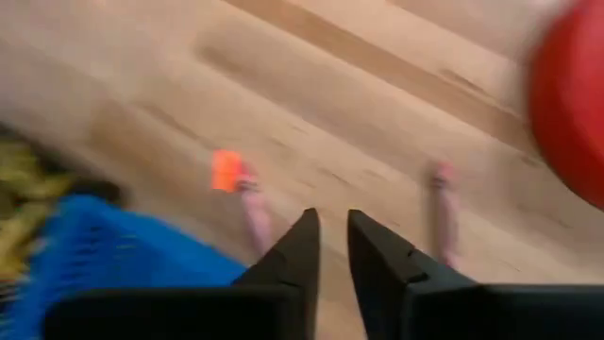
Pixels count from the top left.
**The blue basket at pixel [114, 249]: lateral and vertical shift needed to align the TCP, in meters?**
0.124 left, 0.051 down

**How far forward is the blue basket, measured from the fingertips along where the gripper points, in meters? Just the number.**
0.054

